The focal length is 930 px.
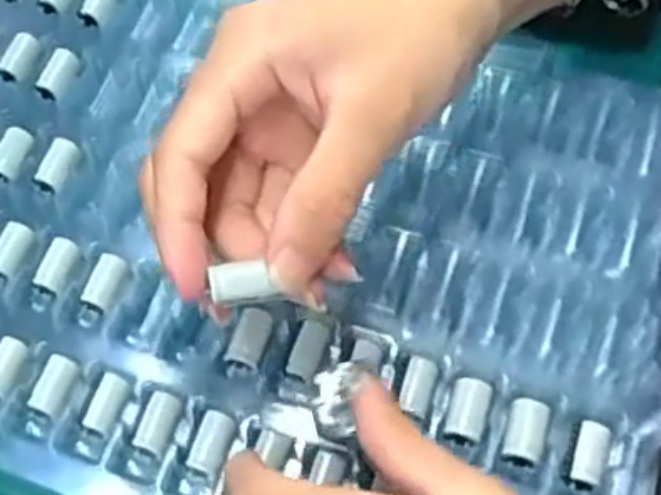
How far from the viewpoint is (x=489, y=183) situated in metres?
0.375

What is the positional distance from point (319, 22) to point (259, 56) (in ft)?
0.069

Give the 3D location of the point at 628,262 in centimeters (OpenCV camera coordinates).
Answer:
(11.1, 0.5, 36.4)

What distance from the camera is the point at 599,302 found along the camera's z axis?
13.99 inches

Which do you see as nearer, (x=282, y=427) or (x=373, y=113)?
(x=373, y=113)

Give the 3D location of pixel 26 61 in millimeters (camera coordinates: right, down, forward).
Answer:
(-130, -80, 385)

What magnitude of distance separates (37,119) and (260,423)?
0.517 ft

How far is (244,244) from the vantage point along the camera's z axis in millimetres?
302

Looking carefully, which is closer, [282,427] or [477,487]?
[477,487]

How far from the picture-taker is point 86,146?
1.211 ft

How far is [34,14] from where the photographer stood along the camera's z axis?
398 mm

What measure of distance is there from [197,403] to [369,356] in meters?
0.063

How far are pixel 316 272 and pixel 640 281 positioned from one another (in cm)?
14.3

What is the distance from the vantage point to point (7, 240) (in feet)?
1.128

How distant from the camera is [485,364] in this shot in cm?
33.6

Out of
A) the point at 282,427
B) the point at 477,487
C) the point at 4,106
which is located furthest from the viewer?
the point at 4,106

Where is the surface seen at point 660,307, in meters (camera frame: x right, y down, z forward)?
(0.119, 0.022, 0.354)

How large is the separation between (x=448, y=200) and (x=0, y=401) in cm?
18.4

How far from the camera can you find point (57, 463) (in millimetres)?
309

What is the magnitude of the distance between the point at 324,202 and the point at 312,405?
0.282 ft

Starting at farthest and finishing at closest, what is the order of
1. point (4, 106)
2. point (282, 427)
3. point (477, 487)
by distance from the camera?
point (4, 106) → point (282, 427) → point (477, 487)

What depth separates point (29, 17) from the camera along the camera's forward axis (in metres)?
0.397

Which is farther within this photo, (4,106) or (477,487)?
(4,106)
